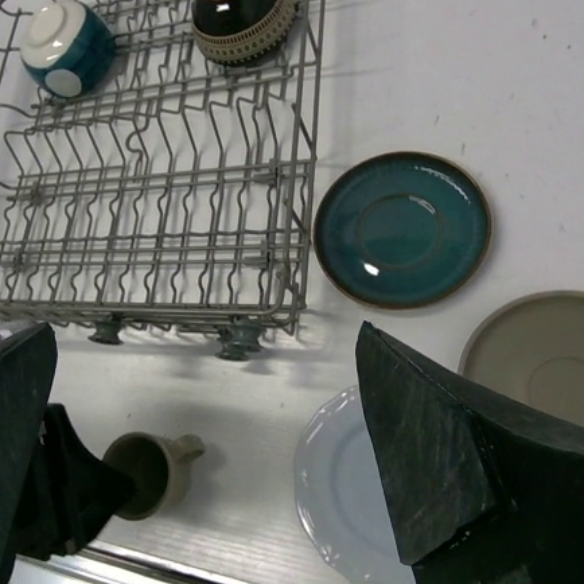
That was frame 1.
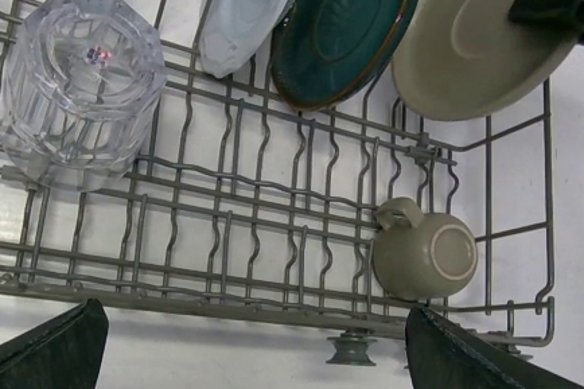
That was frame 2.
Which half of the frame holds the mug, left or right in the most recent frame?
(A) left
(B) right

(B) right

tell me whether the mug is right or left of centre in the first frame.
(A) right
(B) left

(B) left

